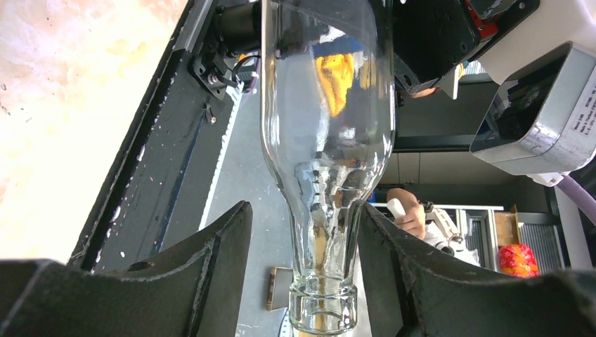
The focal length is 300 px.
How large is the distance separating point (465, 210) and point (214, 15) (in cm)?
394.6

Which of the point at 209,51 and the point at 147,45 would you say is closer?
the point at 147,45

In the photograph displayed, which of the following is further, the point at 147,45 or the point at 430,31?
the point at 147,45

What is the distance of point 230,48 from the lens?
1.369ft

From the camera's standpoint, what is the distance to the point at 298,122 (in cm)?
11.2

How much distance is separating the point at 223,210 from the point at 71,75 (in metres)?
0.25

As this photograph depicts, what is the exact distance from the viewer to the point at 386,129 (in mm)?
117

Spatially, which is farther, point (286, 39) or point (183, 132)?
point (183, 132)

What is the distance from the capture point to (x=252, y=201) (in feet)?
1.70

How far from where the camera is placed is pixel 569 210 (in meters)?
3.52

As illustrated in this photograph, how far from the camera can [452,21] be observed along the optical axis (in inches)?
5.46

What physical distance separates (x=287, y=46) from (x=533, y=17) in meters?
0.10

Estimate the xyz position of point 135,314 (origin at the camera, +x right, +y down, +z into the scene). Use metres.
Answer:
(-0.029, 0.025, 0.051)

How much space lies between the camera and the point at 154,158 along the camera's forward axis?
321mm

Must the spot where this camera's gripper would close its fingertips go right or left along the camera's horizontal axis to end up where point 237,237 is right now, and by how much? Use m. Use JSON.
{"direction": "left", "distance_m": 0.025}

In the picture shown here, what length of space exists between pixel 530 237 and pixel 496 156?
4.28 m

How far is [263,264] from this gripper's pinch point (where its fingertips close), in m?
0.44

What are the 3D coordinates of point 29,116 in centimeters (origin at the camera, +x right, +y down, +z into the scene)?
(-19.6, -3.7, 21.4)

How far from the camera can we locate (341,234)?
119mm

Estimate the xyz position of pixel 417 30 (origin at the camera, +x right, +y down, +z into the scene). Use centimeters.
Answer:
(6.3, -7.7, 16.7)

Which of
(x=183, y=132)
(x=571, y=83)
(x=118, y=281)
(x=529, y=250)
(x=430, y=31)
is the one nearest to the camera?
(x=118, y=281)

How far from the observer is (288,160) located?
4.51 inches

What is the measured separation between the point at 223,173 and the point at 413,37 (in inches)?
12.95

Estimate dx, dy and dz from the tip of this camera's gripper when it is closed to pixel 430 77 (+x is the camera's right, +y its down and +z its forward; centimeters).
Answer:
(7.0, -6.9, 1.7)

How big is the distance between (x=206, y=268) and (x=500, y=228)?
13.686 ft

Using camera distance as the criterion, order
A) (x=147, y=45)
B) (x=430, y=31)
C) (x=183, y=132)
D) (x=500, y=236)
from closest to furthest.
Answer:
1. (x=430, y=31)
2. (x=147, y=45)
3. (x=183, y=132)
4. (x=500, y=236)

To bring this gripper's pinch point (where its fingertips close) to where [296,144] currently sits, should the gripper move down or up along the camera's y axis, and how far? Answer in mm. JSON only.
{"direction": "up", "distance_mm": 28}
